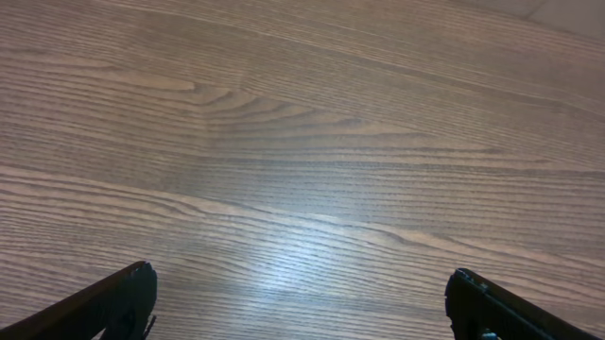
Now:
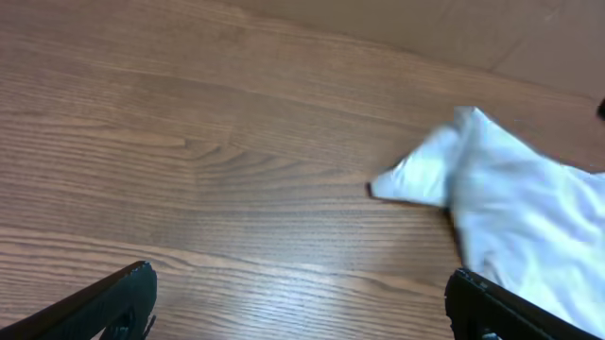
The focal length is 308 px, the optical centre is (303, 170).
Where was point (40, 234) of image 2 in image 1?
[49, 176]
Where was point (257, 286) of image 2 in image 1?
[270, 235]
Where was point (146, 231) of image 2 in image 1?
[156, 177]
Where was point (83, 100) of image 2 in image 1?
[86, 39]
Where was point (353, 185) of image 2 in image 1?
[370, 136]
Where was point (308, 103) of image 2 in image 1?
[325, 48]
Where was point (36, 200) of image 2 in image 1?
[43, 142]
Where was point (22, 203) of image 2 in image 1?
[29, 144]
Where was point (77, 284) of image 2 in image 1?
[90, 226]
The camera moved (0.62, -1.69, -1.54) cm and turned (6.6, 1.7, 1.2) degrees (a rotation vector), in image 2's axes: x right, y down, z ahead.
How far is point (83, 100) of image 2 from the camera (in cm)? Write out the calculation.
Match in image 1: (86, 39)
Lens distortion: small
Without the rotation = (86, 39) rotated by (-6.6, -1.7, -1.2) degrees = (79, 81)
Parallax in y = 81 - 100 = -19 px
Pixels from centre = 81 - 170 = -89 px
Depth = (focal length * move down - pixels from centre * move ahead) / parallax = (308 * (-1.69) - (-89) * (-1.54)) / (-19) = (-520.52 - 137.06) / (-19) = -657.58 / (-19) = 34.6 cm
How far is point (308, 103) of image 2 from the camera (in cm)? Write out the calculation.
Match in image 1: (325, 48)
Lens distortion: small
Without the rotation = (325, 48) rotated by (-6.6, -1.7, -1.2) degrees = (313, 87)
Parallax in y = 87 - 103 = -16 px
Pixels from centre = 87 - 170 = -83 px
Depth = (focal length * move down - pixels from centre * move ahead) / parallax = (308 * (-1.69) - (-83) * (-1.54)) / (-16) = (-520.52 - 127.82) / (-16) = -648.34 / (-16) = 40.5 cm
